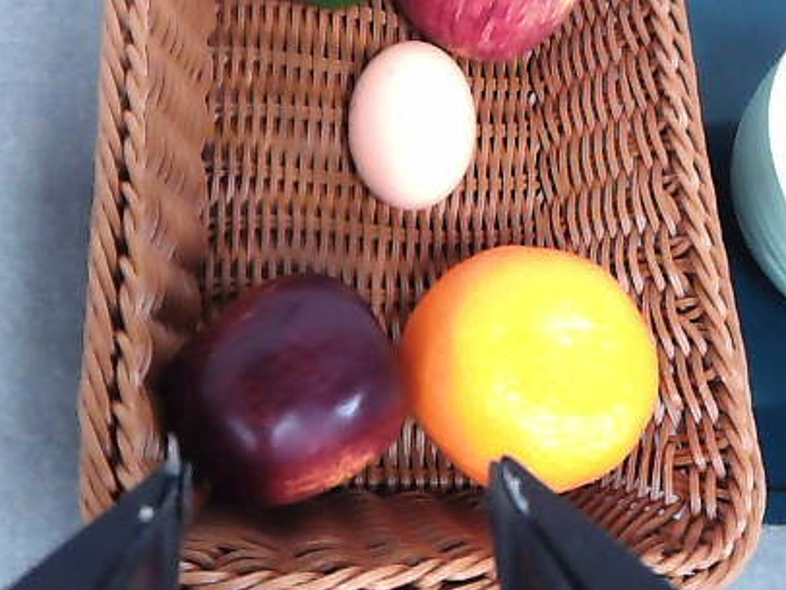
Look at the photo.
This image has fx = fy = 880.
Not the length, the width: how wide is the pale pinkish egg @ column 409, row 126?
approximately 0.042 metres
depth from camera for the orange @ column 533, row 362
approximately 0.249 metres
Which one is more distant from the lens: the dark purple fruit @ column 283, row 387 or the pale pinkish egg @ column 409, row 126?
the pale pinkish egg
